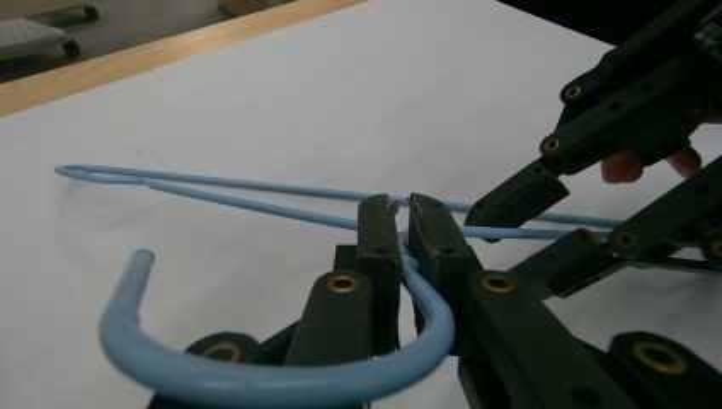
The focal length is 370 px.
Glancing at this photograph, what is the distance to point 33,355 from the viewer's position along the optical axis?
161mm

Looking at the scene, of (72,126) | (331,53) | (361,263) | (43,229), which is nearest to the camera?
(361,263)

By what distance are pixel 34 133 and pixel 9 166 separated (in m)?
0.03

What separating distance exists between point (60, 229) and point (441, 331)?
0.23m

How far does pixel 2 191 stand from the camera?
0.724 feet

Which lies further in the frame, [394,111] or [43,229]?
[394,111]

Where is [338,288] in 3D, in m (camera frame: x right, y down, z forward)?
(-0.004, 0.016, 0.070)

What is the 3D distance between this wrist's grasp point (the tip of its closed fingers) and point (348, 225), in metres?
0.09

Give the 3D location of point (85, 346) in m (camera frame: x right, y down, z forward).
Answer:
(-0.124, 0.064, 0.164)

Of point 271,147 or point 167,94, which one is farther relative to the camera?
point 167,94

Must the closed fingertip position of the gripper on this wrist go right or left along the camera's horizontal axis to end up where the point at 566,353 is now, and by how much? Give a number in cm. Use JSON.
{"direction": "right", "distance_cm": 1.9}

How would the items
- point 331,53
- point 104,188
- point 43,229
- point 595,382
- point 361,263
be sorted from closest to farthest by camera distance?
point 595,382, point 361,263, point 43,229, point 104,188, point 331,53

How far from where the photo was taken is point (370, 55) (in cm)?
35.1

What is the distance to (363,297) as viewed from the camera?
6.7 cm

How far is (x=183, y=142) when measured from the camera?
258mm

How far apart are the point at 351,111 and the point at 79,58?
1.63 m

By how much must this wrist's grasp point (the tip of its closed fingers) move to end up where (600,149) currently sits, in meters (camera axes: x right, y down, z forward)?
(0.082, -0.029, 0.028)

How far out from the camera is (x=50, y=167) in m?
0.23

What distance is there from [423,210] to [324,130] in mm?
187

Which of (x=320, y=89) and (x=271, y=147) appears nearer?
(x=271, y=147)

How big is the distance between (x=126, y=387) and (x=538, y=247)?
0.22 meters

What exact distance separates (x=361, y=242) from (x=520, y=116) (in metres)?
0.26

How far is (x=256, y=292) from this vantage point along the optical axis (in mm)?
186

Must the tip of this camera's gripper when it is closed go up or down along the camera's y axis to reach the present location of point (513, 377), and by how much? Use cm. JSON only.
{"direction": "down", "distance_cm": 1.7}

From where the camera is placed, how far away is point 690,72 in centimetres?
11.7

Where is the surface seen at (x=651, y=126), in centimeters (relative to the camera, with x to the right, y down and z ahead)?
(10.4, -2.8, 13.1)

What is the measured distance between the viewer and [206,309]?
0.18 metres
